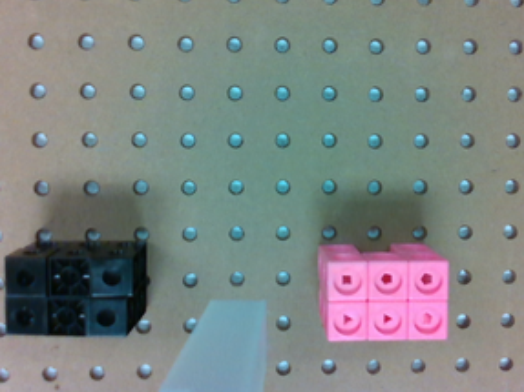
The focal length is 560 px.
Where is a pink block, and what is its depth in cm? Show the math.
Location: (386, 316)
Edge pixels: (367, 320), (406, 320)
Size in pixels = 406 - 367 = 39 px
Actual size ≈ 1.9 cm
Depth = focal length × actual size / size in pixels = 560 × 1.9 / 39 = 27.3 cm
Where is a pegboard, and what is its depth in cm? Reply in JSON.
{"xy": [241, 112], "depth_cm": 29.9}
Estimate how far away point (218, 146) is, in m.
0.30
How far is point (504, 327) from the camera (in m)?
0.32
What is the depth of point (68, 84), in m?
0.29
